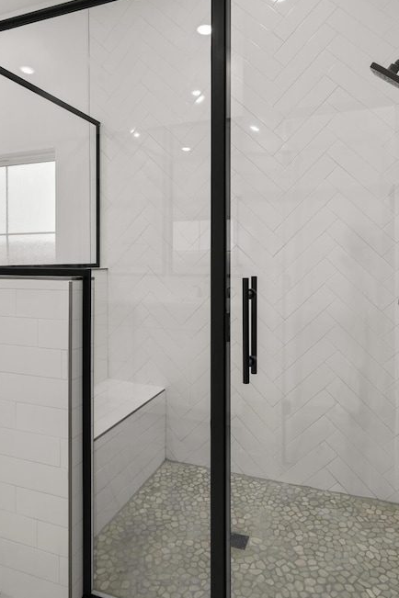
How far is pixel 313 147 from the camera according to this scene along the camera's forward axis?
1142 millimetres

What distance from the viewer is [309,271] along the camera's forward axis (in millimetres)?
1175

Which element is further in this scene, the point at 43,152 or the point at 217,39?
the point at 43,152

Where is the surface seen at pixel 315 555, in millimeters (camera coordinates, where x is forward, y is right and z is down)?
(1261, 322, 706)

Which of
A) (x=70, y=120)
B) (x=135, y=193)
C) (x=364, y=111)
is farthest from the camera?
(x=70, y=120)

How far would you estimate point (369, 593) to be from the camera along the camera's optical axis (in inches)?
48.3

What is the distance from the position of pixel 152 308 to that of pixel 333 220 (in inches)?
24.1

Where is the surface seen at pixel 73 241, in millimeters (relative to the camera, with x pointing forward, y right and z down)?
(1659, -487, -226)

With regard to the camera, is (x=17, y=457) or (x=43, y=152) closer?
(x=17, y=457)

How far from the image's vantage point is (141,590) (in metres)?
1.50

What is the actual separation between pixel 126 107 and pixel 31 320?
2.63ft

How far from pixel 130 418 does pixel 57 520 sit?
1.43ft

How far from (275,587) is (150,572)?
0.41 metres

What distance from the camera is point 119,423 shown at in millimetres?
1501

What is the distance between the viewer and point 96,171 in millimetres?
1473

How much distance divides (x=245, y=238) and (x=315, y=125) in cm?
36

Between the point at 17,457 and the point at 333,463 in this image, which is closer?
the point at 333,463

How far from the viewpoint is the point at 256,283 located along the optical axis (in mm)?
1233

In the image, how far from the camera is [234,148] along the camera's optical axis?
4.04 feet

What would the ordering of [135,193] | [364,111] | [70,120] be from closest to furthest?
1. [364,111]
2. [135,193]
3. [70,120]

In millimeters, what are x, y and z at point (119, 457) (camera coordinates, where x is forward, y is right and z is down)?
(1514, -272, 533)

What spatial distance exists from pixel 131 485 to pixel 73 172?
115 centimetres

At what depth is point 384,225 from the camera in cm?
111
